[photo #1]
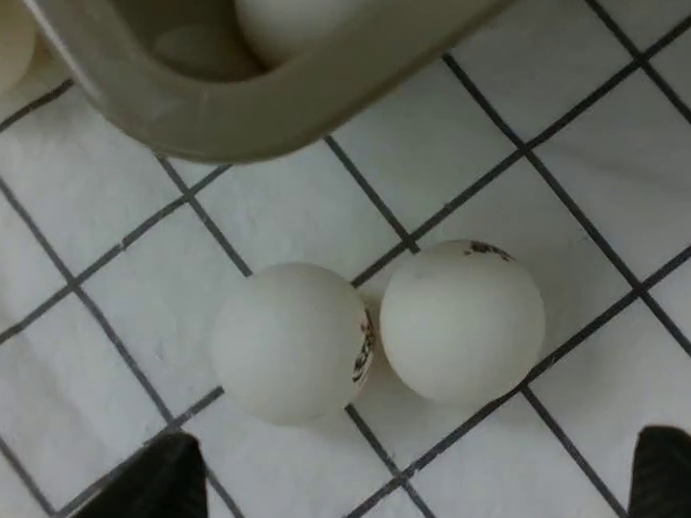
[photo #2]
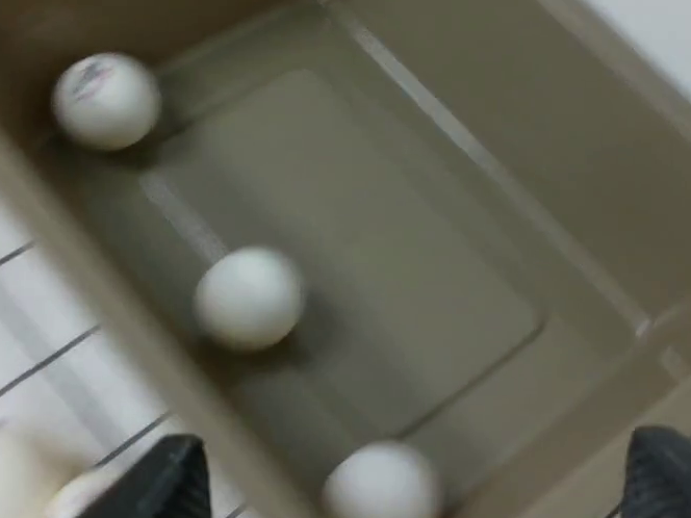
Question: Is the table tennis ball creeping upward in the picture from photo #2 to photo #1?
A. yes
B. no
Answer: B.

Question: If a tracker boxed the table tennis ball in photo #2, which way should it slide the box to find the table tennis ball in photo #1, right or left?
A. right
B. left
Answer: A.

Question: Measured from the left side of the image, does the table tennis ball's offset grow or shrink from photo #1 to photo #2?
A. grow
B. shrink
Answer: B.

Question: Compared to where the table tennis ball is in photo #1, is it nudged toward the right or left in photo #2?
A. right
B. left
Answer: B.

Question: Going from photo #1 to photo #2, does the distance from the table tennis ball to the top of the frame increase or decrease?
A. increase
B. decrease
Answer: B.

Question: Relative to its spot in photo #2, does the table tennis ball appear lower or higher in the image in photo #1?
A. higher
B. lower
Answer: B.

